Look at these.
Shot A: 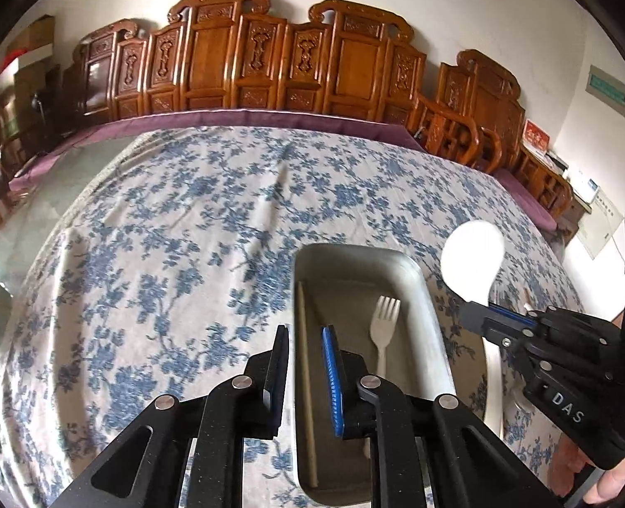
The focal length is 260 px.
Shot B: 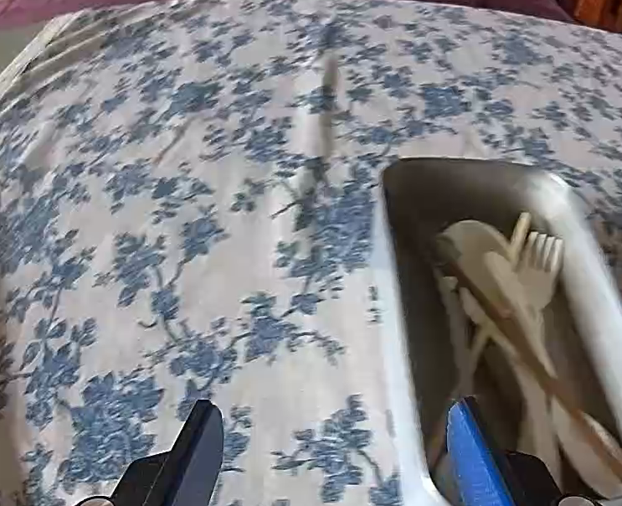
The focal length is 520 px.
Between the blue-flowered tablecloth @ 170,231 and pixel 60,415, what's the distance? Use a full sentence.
Measured in 3D, the distance from the blue-flowered tablecloth @ 170,231 to pixel 60,415 is 6 inches.

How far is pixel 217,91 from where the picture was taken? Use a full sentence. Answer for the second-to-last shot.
Relative to the camera, pixel 217,91 sits at a depth of 39 inches.

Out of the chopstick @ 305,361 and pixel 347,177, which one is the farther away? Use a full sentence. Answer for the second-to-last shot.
Checking the chopstick @ 305,361 against pixel 347,177, the farther from the camera turns out to be pixel 347,177.

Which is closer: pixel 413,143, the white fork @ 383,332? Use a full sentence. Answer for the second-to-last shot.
Of pixel 413,143 and the white fork @ 383,332, the one in front from the camera's view is the white fork @ 383,332.

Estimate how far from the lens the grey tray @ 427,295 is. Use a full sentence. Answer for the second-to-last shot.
The camera sees the grey tray @ 427,295 at a depth of 8 inches.

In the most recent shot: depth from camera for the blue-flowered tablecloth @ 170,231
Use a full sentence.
The camera sees the blue-flowered tablecloth @ 170,231 at a depth of 13 inches.

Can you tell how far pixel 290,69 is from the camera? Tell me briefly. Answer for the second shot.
The image puts pixel 290,69 at a depth of 19 inches.

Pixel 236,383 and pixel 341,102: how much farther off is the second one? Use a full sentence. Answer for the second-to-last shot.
Measured from the camera, pixel 341,102 sits behind pixel 236,383 by 39 inches.

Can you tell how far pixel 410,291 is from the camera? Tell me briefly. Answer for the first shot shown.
The z-distance from the camera to pixel 410,291 is 9 inches.

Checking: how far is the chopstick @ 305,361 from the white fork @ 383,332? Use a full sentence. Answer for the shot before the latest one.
As the crow flies, the chopstick @ 305,361 to the white fork @ 383,332 is 3 inches.

